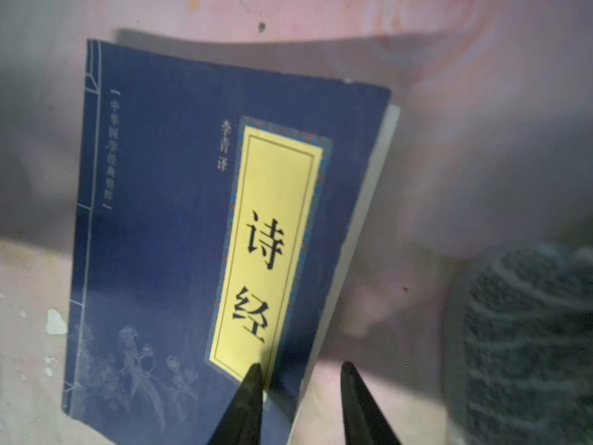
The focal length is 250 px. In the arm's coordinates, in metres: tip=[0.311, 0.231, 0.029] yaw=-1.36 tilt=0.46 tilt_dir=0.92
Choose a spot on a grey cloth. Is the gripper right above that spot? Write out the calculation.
Grey cloth: at (548, 312)
Going straight down, the gripper lands at: (293, 369)
Offset right in the image ≈ 0.082 m
Offset up in the image ≈ 0.026 m
Image right, in the arm's axes = (cos(yaw), sin(yaw)) = (cos(-1.36), sin(-1.36)) = (0.209, -0.978)
Image up, in the arm's axes = (-sin(yaw), cos(yaw)) = (0.978, 0.209)
Move = offset right × image right + offset up × image up = 0.082 × (0.209, -0.978) + 0.026 × (0.978, 0.209) = (0.043, -0.075) m
Target = tip + move = (0.311, 0.231) + (0.043, -0.075) = (0.354, 0.156) m
Length of the move = √(0.043² + (-0.075)²) = 0.086 m
Lined up (within 0.02 m)? 0.086 ≥ 0.02, so no
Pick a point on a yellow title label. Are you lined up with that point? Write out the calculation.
Yellow title label: at (278, 161)
Going straight down, the gripper lands at: (293, 369)
Offset right in the image ≈ -0.003 m
Offset up in the image ≈ 0.071 m
Image right, in the arm's axes = (cos(yaw), sin(yaw)) = (cos(-1.36), sin(-1.36)) = (0.209, -0.978)
Image up, in the arm's axes = (-sin(yaw), cos(yaw)) = (0.978, 0.209)
Move = offset right × image right + offset up × image up = -0.003 × (0.209, -0.978) + 0.071 × (0.978, 0.209) = (0.069, 0.018) m
Target = tip + move = (0.311, 0.231) + (0.069, 0.018) = (0.380, 0.249) m
Length of the move = √(0.069² + 0.018²) = 0.071 m
Lined up (within 0.02 m)? 0.071 ≥ 0.02, so no
